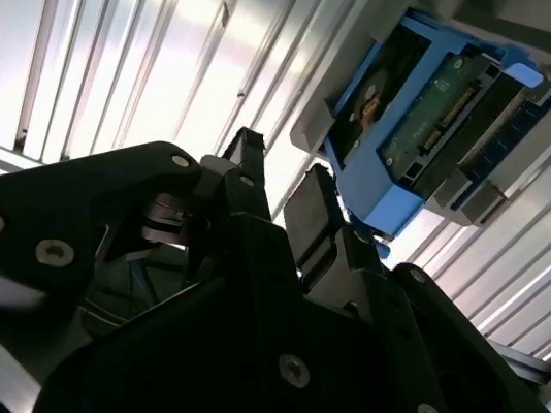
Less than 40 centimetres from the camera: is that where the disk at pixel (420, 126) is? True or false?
True
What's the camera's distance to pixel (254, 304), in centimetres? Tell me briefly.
Estimated at 7.6 centimetres.
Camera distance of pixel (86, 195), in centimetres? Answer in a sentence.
Its depth is about 8.3 centimetres.
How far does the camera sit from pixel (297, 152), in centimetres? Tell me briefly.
Somewhere near 37.0 centimetres.
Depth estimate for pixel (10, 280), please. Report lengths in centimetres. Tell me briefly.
Roughly 6.1 centimetres.
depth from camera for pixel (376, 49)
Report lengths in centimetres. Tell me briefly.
Around 29.7 centimetres.
